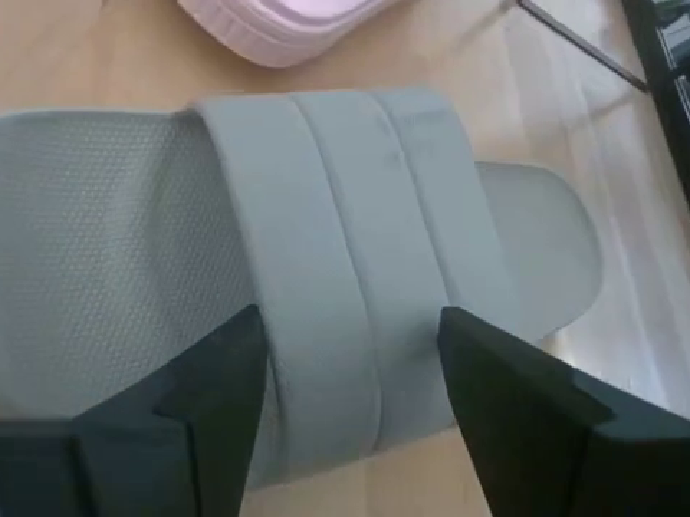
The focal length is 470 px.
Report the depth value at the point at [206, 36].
Seen from the camera, the point at [206, 36] lies at a depth of 16.7 cm.
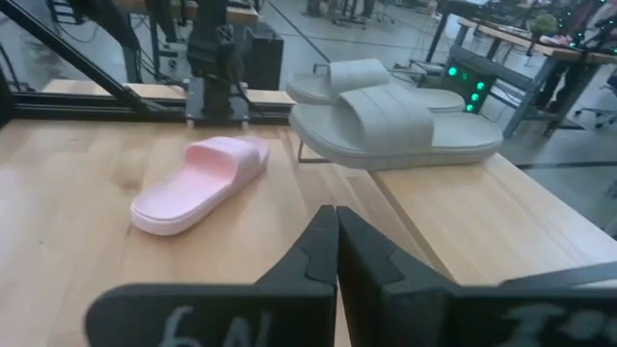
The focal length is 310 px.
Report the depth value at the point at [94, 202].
Seen from the camera, the point at [94, 202] lies at a depth of 41.7 cm.
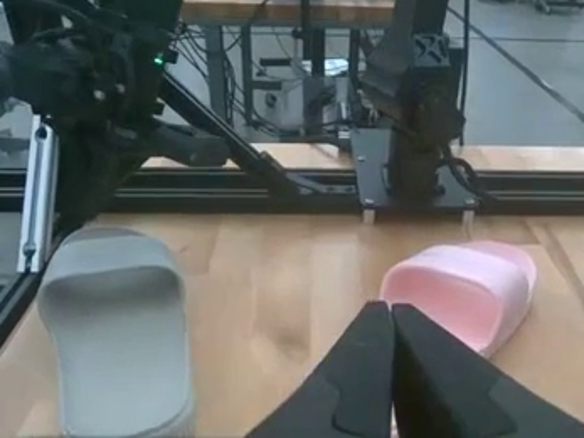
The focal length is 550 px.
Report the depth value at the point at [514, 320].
Seen from the camera, the point at [514, 320] lies at a depth of 40.3 cm.
